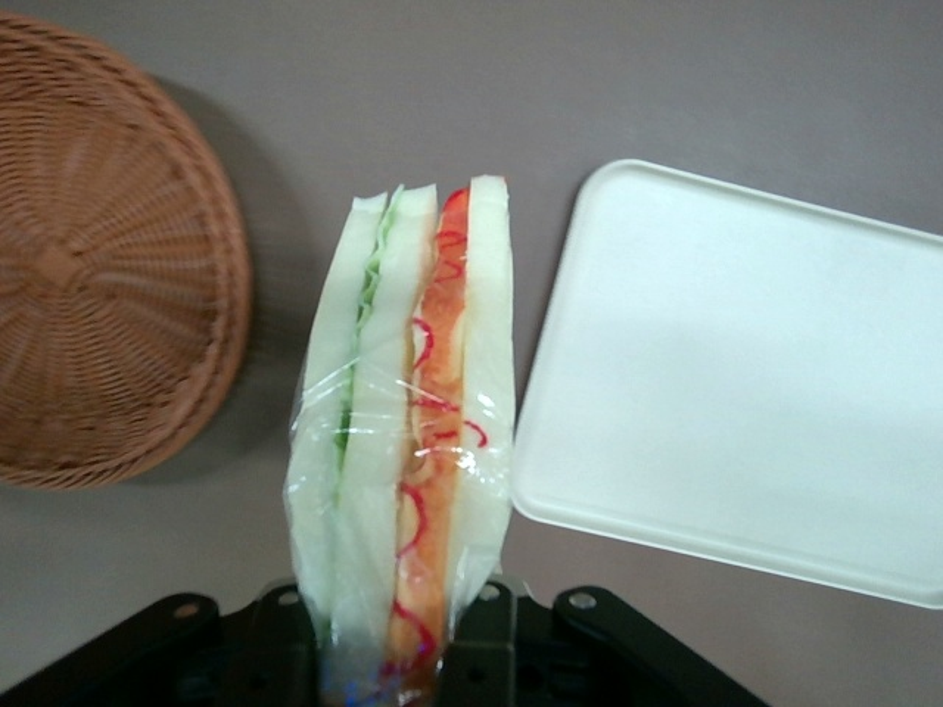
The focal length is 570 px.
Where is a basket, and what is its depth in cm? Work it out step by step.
Position in the image: (105, 293)
Edges: (125, 62), (125, 477)
Span in pixels = 477 - 62 = 415 px
True span: about 25.7 cm
Distance = focal length * true span / span in pixels = 570 * 25.7 / 415 = 35.3 cm
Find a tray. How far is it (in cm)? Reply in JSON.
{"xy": [738, 368], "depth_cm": 41.0}
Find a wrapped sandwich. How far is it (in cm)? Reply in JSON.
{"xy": [407, 427], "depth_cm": 12.8}
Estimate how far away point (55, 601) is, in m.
0.470
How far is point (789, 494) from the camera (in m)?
0.431
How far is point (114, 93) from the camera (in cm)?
33.4
